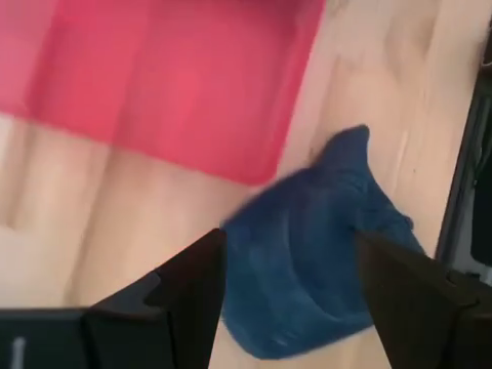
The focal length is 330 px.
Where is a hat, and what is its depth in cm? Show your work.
Position in the image: (317, 255)
Edges: (276, 183), (348, 336)
Size in pixels = sqrt((348 - 276)**2 + (336 - 183)**2) = 169 px
Actual size ~ 15.6 cm
Distance from the camera = focal length * actual size / size in pixels = 330 * 15.6 / 169 = 30.5 cm
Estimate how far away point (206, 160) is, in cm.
33.0
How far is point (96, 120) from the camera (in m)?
0.320
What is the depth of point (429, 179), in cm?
35.5
